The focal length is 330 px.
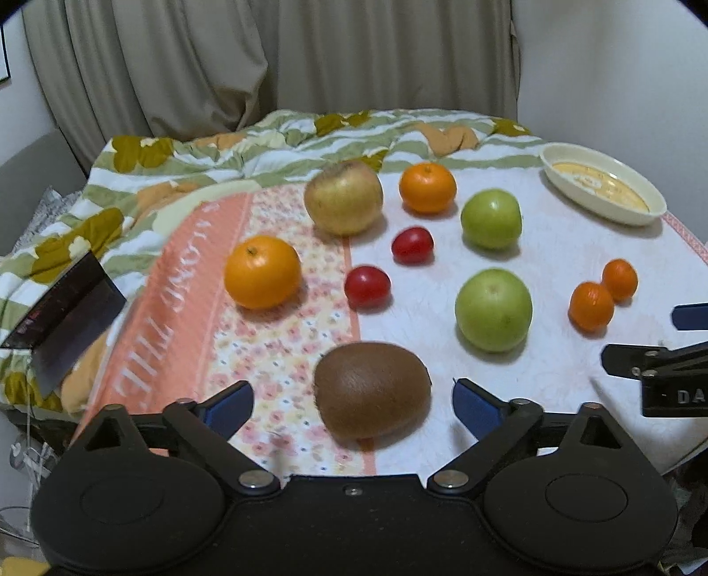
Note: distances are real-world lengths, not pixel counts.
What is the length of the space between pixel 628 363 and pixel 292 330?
0.218 meters

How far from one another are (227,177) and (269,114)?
557 mm

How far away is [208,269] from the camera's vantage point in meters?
0.290

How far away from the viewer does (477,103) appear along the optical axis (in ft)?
4.264

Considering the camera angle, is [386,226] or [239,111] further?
[239,111]

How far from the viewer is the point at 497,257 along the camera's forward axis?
0.875 ft

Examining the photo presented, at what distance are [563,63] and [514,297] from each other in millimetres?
1262

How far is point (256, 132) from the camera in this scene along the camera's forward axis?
1.066 m

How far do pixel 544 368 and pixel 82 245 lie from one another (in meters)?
1.020

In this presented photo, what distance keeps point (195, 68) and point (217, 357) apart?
1.358m

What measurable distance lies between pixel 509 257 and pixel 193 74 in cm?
139.2

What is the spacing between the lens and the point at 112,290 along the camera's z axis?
1.978 feet

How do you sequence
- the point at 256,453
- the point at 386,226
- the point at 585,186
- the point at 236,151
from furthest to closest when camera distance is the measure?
the point at 236,151 → the point at 585,186 → the point at 386,226 → the point at 256,453

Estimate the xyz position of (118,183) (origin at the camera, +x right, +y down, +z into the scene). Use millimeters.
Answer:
(-765, -409, 816)

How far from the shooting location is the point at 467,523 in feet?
0.158

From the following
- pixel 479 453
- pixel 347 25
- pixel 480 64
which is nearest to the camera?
pixel 479 453

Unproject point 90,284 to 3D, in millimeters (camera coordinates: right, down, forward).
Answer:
(-619, -59, 592)

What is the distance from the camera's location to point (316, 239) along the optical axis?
0.303 metres

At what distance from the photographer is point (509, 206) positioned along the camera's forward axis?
24.4 centimetres

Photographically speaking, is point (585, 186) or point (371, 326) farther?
point (585, 186)

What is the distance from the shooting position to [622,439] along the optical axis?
6.5 centimetres

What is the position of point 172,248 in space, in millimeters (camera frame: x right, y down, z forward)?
(-185, -62, 298)

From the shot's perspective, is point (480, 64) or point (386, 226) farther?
point (480, 64)
